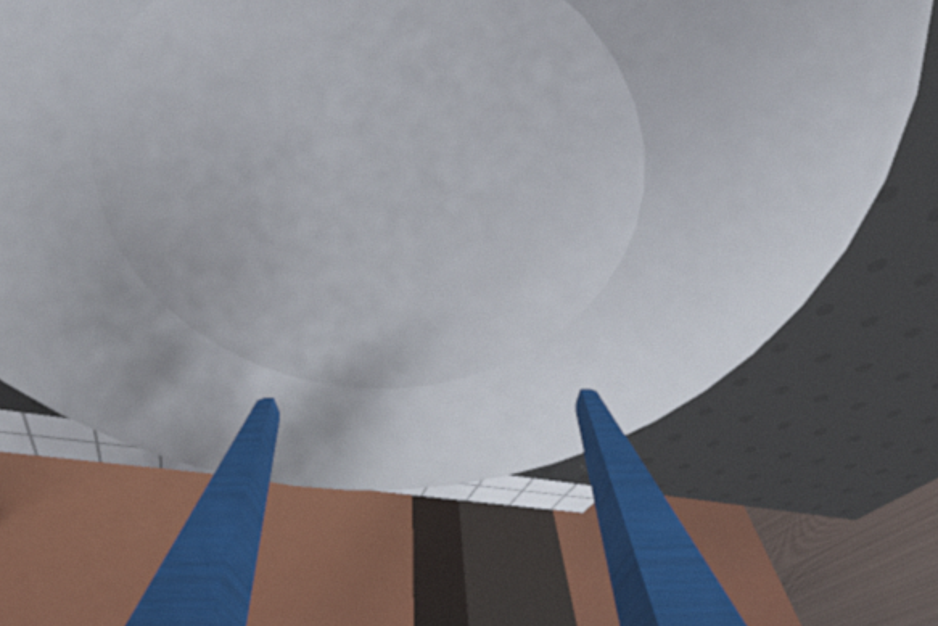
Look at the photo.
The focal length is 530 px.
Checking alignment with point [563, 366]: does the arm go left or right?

right

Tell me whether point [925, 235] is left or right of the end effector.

right

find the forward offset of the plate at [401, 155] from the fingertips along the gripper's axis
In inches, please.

2.2

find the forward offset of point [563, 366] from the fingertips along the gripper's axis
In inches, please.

2.0

